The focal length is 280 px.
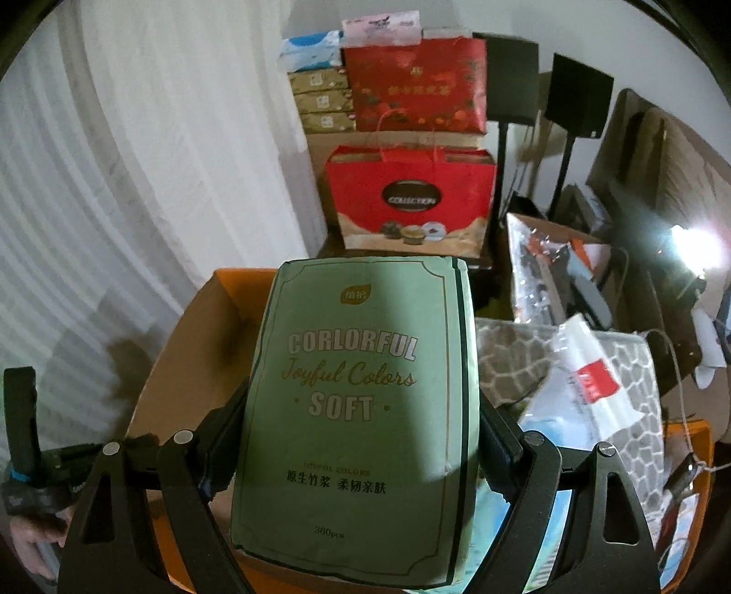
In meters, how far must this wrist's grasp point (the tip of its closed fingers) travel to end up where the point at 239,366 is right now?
0.23

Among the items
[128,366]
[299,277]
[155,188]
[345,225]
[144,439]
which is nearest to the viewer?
[299,277]

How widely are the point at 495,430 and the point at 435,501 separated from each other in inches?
1.10

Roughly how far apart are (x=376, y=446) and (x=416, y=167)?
0.50 metres

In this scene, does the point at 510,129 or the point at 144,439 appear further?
the point at 510,129

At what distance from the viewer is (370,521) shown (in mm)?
62

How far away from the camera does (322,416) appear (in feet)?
0.26

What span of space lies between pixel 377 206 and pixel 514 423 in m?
0.54

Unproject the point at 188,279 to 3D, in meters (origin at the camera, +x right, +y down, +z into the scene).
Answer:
(-0.257, -0.036, 0.367)

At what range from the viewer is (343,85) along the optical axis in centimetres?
45.6

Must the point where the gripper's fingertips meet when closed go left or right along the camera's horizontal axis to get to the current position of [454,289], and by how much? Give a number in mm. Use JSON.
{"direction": "right", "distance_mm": 35}

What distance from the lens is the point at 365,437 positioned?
2.97 inches

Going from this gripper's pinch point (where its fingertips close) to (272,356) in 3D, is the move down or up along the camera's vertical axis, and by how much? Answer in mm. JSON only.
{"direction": "up", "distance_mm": 18}

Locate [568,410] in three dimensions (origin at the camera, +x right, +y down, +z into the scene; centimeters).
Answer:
(16.3, 8.3, 16.2)

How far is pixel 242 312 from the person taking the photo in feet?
1.07

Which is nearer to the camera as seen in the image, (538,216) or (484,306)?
(484,306)

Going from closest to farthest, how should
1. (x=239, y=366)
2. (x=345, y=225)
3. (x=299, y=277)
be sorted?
1. (x=299, y=277)
2. (x=239, y=366)
3. (x=345, y=225)

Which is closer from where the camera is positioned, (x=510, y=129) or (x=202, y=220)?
(x=202, y=220)

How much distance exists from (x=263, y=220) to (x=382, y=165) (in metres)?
0.24

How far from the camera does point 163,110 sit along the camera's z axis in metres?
0.20

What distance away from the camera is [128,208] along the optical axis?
0.24m

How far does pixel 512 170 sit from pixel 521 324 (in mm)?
824

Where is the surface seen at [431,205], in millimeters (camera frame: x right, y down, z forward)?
(147, -198, 532)

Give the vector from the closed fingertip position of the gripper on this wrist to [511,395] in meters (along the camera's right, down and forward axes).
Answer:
(0.156, 0.059, 0.118)

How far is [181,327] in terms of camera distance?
246mm

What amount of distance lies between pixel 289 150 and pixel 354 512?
0.63 meters

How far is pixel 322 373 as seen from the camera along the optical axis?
8.8 centimetres
